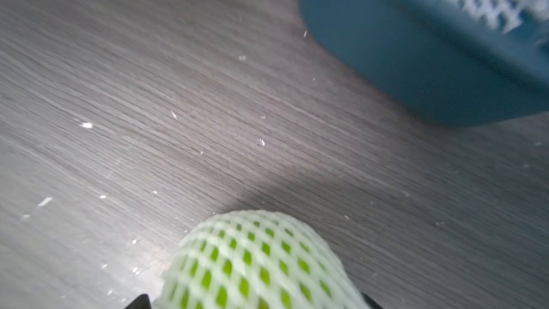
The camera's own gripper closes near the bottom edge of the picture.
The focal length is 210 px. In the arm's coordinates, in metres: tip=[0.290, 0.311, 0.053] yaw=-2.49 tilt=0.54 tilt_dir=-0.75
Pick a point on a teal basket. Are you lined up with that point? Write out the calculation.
Teal basket: pixel (468, 75)
Going straight down, the gripper lands at: (263, 275)
Gap right in the picture ≈ 0.079 m
Gap up in the picture ≈ 0.087 m
Picture right, in the arm's axes = (cos(yaw), sin(yaw)) = (cos(-2.49), sin(-2.49)) = (-0.795, -0.606)
Picture up, in the arm's axes = (-sin(yaw), cos(yaw)) = (0.606, -0.795)
Move = gap right · picture right + gap up · picture up = 0.079 · (-0.795, -0.606) + 0.087 · (0.606, -0.795) = (-0.010, -0.117) m
Target = tip + move = (0.290, 0.311) + (-0.010, -0.117) = (0.280, 0.194) m
Distance to move = √((-0.010)² + (-0.117)²) = 0.117 m
Lined up (within 0.02 m)? 0.117 ≥ 0.02, so no
